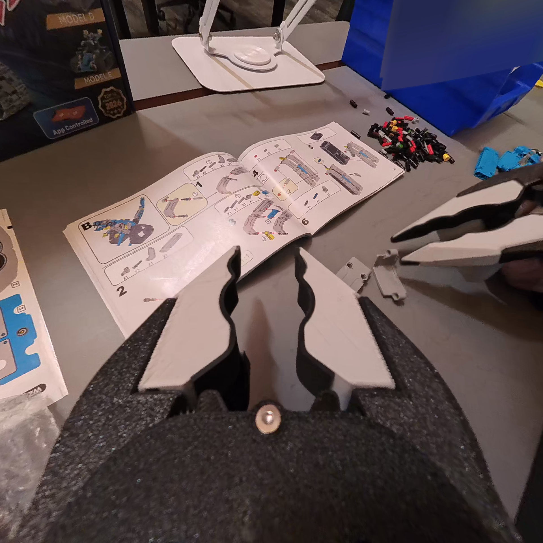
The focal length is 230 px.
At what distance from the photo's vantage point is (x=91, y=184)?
0.216m

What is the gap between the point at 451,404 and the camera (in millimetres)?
58

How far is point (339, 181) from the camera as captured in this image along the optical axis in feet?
0.871

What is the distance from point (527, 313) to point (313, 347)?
0.294 m

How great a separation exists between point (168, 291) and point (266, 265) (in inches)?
3.30

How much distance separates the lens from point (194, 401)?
6.6 centimetres

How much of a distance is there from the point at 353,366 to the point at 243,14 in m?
3.280

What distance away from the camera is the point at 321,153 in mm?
292

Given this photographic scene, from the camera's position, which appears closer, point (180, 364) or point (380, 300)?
point (180, 364)

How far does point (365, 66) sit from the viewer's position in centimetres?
42.6

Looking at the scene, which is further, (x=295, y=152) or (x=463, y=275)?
(x=295, y=152)

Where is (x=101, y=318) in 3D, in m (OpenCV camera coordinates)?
(-0.122, 0.034, 0.164)

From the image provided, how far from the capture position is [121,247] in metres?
0.188

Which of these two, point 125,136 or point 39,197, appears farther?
point 125,136

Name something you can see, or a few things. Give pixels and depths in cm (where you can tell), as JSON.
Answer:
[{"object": "dark box", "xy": [58, 73], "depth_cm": 20.0}, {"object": "open instruction booklet", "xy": [229, 205], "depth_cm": 20.6}, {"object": "grey table", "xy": [440, 367]}, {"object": "sticker sheet", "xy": [20, 323], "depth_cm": 15.4}, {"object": "blue bin", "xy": [458, 88]}]

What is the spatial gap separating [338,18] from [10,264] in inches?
63.70

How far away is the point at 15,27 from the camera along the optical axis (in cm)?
16.6

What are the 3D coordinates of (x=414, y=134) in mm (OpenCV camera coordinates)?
(221, -211, 352)
